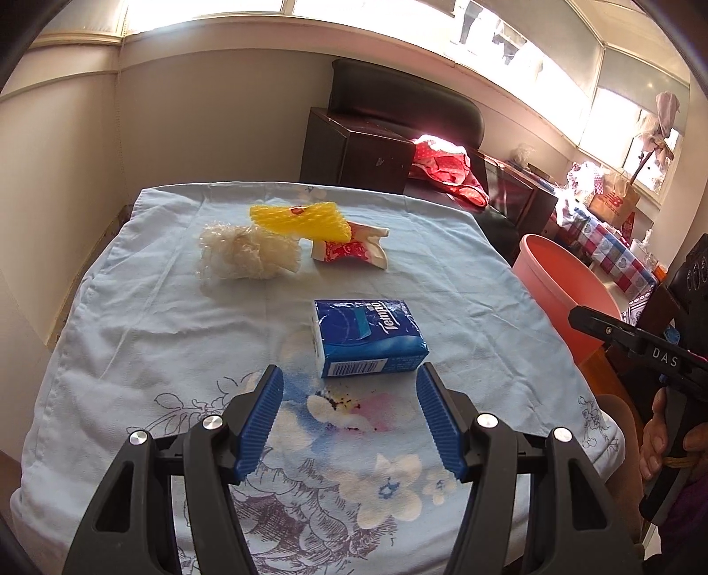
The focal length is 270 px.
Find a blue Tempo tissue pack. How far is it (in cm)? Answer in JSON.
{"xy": [370, 339], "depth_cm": 17.6}
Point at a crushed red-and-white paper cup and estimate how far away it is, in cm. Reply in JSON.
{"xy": [354, 252], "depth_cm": 26.7}
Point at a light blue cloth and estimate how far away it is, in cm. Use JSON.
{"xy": [155, 319], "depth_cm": 17.6}
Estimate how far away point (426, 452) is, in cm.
15.0
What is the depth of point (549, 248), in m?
0.40
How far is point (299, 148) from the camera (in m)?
1.16
